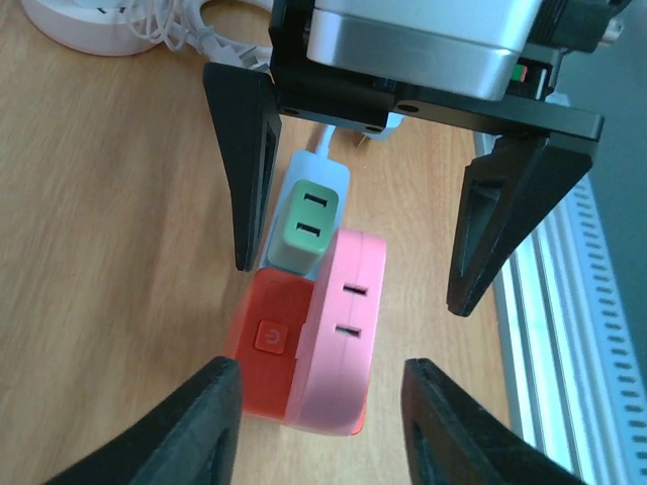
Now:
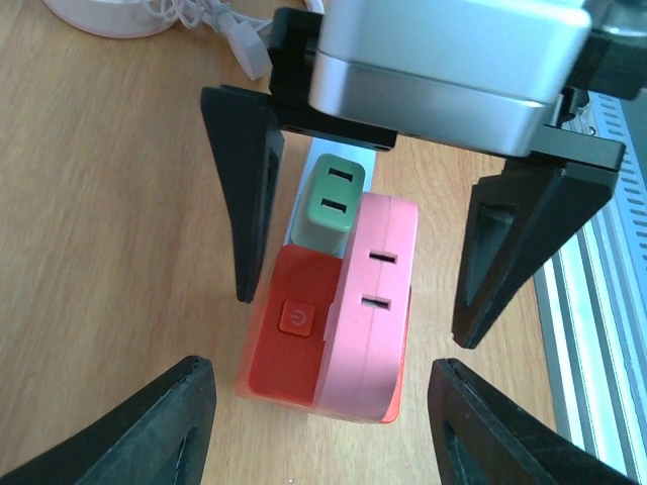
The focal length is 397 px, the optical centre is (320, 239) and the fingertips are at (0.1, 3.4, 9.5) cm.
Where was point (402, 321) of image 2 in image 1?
[370, 347]
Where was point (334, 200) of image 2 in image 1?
[308, 224]
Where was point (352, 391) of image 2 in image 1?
[326, 404]
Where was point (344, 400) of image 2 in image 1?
[318, 413]
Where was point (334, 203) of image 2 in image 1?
[308, 227]
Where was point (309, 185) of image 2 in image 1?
[286, 209]
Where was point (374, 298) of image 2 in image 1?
[347, 327]
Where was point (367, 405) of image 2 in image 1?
[339, 418]
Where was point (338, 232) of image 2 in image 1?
[312, 254]
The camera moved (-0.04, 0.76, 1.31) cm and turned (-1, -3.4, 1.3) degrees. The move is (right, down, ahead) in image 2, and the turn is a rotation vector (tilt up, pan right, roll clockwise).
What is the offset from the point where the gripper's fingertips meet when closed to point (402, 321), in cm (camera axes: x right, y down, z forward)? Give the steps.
Match in image 1: (370, 347)
Lens distortion: small
With the camera's turn undone = (370, 347) rotated by (1, 3.4, -1.3) degrees = (396, 339)
Shift in y = 339 - 321 = 18 px
Pixels from centre = 339 - 239 = 100 px
Depth = (focal length × move down - pixels from centre × move ahead) / shift = (397 × 0.76 - 100 × 1.31) / 18 = (301.72 - 131) / 18 = 170.72 / 18 = 9.5 cm
Right of the camera = (x - centre x) × depth / focal length = (402 - 320) × 9.5 / 397 = 2.0 cm
Down from the camera = (y - centre y) × depth / focal length = (321 - 239) × 9.5 / 397 = 2.0 cm
From the fingertips = (right, down, depth) - fingertips = (2.0, 2.0, 9.5) - (0.1, 3.4, 9.5) = (1.9, -1.4, 0.0) cm
If I closed now, would that point be between the fingertips? maybe
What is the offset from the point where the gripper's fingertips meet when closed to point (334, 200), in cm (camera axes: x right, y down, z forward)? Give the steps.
Match in image 1: (308, 224)
Lens distortion: small
With the camera's turn undone = (308, 224) rotated by (1, 3.4, -1.3) degrees = (331, 217)
Shift in y = 217 - 200 = 17 px
Pixels from centre = 217 - 239 = -22 px
Depth = (focal length × move down - pixels from centre × move ahead) / shift = (397 × 0.76 - (-22) × 1.31) / 17 = (301.72 - (-28.82)) / 17 = 330.54 / 17 = 19.4 cm
Right of the camera = (x - centre x) × depth / focal length = (334 - 320) × 19.4 / 397 = 0.7 cm
Down from the camera = (y - centre y) × depth / focal length = (200 - 239) × 19.4 / 397 = -1.9 cm
From the fingertips = (right, down, depth) - fingertips = (0.7, -1.9, 19.4) - (0.1, 3.4, 9.5) = (0.6, -5.3, 9.9) cm
If I closed now, would that point be between the fingertips? no
